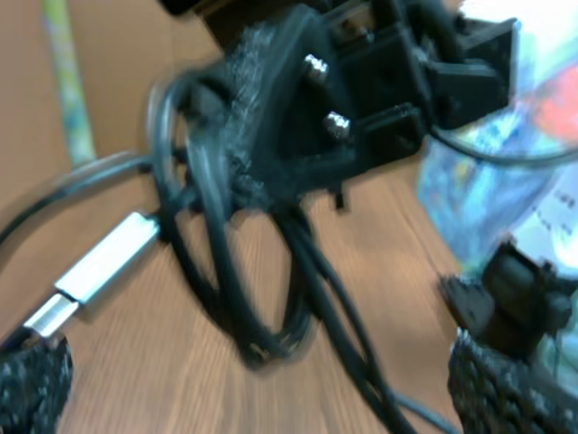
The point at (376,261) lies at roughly 68.5 cm from the camera.
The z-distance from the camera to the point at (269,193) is 10.6 cm.
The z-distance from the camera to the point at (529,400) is 7.0 cm.
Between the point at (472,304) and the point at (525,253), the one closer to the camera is the point at (525,253).
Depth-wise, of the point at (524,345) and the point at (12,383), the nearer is the point at (12,383).
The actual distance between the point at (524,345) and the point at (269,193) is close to 46.1 cm.
